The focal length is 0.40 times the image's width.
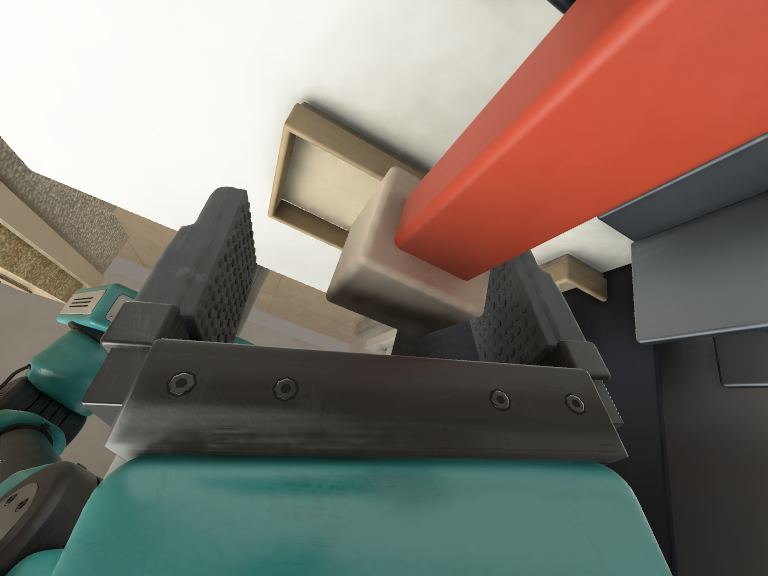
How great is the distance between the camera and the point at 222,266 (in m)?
0.090

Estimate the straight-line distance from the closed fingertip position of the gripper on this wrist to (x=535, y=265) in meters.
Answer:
0.060

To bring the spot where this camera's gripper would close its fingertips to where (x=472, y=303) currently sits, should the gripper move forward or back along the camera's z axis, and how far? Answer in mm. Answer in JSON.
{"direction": "back", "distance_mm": 52}

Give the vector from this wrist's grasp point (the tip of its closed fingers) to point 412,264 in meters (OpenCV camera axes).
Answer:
(0.011, 0.011, -0.056)

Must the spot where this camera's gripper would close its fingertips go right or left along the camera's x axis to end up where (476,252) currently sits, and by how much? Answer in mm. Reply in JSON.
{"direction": "right", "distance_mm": 24}

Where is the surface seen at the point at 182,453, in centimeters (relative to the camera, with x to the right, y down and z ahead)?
(-3.3, 2.7, 5.3)

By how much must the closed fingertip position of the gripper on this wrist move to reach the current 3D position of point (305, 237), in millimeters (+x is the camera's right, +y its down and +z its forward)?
(-64, -28, 154)

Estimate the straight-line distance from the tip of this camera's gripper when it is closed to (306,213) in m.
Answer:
0.124

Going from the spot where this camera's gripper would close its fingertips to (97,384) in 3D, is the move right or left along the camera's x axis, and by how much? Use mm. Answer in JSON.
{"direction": "left", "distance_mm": 49}

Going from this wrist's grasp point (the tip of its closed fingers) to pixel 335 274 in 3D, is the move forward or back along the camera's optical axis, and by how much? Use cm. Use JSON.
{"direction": "back", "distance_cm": 3.4}

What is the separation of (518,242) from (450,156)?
0.067 ft

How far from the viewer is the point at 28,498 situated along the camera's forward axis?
9.67 inches

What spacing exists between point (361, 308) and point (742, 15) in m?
0.083

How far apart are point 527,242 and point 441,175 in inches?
0.80

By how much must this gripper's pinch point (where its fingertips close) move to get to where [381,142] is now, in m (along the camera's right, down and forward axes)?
(0.003, -0.061, 0.042)

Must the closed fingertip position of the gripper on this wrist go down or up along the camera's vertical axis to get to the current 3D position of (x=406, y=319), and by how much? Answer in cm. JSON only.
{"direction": "down", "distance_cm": 2.5}

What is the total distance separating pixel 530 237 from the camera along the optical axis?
0.195 feet

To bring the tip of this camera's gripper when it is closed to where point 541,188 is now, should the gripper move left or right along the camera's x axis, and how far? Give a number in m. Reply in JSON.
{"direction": "right", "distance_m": 0.028}

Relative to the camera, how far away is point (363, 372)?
0.066 meters

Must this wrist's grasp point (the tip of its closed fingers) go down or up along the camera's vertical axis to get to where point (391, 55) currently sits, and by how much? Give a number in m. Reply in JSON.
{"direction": "up", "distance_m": 0.078}
